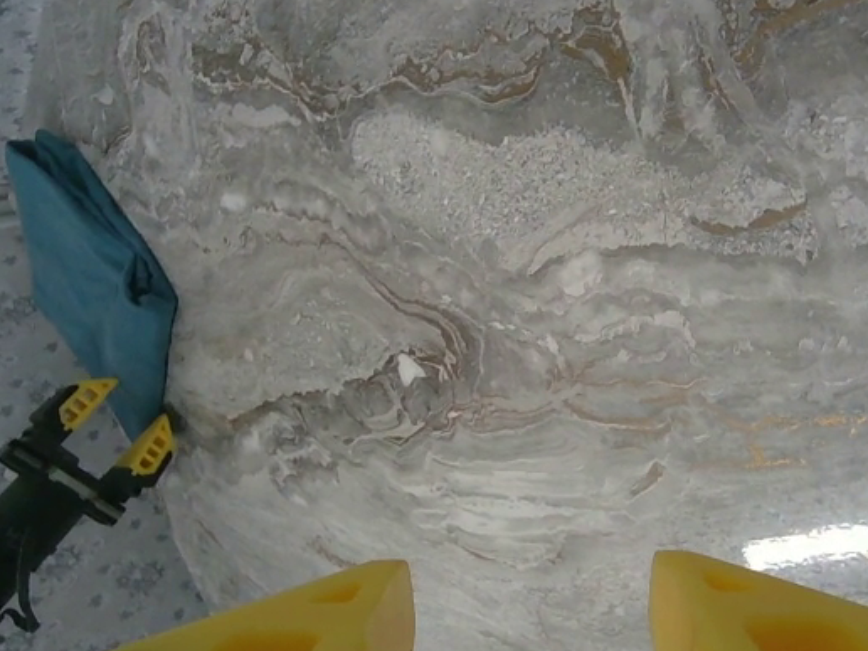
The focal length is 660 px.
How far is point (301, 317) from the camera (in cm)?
41.6
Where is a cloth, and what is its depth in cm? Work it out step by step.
Position in the image: (101, 285)
Opposite edges: (6, 153), (165, 380)
Span in pixels = √((165 - 6)² + (380 - 153)²) = 277 px
True span ≈ 22.7 cm
Depth = focal length · true span / span in pixels = 660 · 22.7 / 277 = 54.1 cm
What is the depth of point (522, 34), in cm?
25.5
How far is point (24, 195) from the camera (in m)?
0.56
